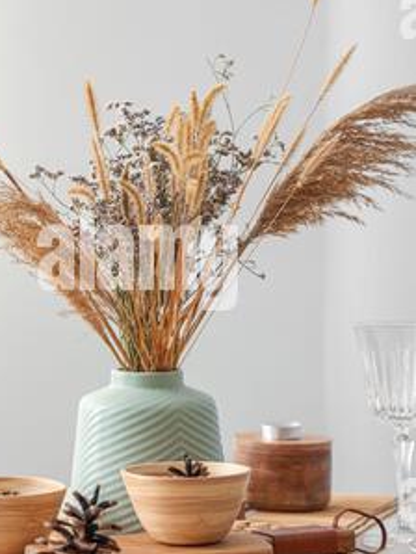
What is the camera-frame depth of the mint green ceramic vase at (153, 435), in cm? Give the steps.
Edges: (131, 371), (131, 531)
Real size across the line of sight: about 14.7 cm
Apparent size = 531 - 371 = 160 px
Focal length: about 1760 px
Distance = focal length * real size / apparent size = 1760 * 14.7 / 160 = 161.7 cm
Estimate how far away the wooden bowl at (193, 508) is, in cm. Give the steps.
Edges: (121, 477), (250, 477)
Real size across the line of sight: about 10.7 cm
Apparent size = 250 - 121 = 129 px
Distance = focal length * real size / apparent size = 1760 * 10.7 / 129 = 146.0 cm
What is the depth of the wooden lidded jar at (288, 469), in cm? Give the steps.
Edges: (233, 457), (332, 457)
Real size across the line of sight: about 9.7 cm
Apparent size = 332 - 233 = 99 px
Distance = focal length * real size / apparent size = 1760 * 9.7 / 99 = 172.4 cm
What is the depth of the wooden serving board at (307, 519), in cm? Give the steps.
Edges: (244, 513), (395, 507)
Real size across the line of sight: about 15.0 cm
Apparent size = sqrt((395 - 244)^2 + (513 - 507)^2) = 151 px
Distance = focal length * real size / apparent size = 1760 * 15.0 / 151 = 174.8 cm
